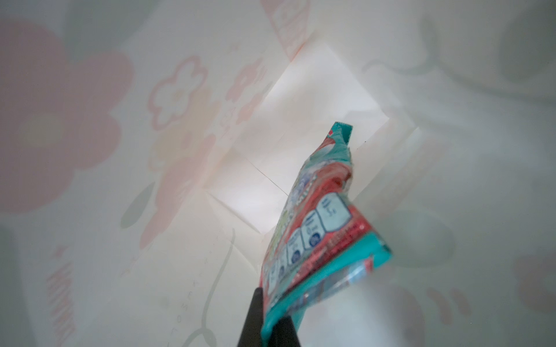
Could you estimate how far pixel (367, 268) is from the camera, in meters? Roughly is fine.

0.06 meters

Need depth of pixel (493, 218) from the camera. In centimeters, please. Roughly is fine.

14 centimeters

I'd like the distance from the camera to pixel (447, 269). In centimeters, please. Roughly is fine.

15 centimeters

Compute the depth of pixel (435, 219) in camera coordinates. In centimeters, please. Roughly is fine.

16 centimeters

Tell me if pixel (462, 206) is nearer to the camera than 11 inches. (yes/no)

Yes

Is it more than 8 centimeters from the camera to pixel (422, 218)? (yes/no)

Yes

